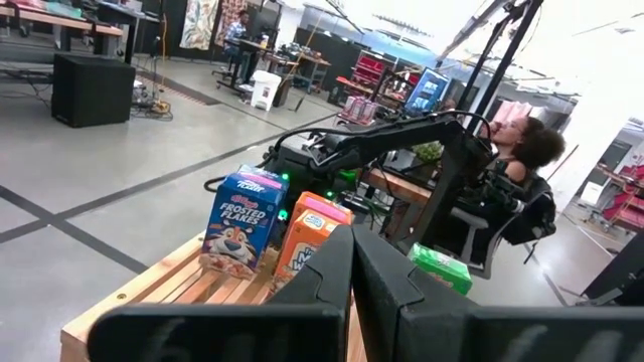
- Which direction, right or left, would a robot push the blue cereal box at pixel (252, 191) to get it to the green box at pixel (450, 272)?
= right
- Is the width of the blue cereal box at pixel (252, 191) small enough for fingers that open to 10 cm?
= yes
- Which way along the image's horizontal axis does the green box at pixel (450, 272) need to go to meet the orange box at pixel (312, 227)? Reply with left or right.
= left
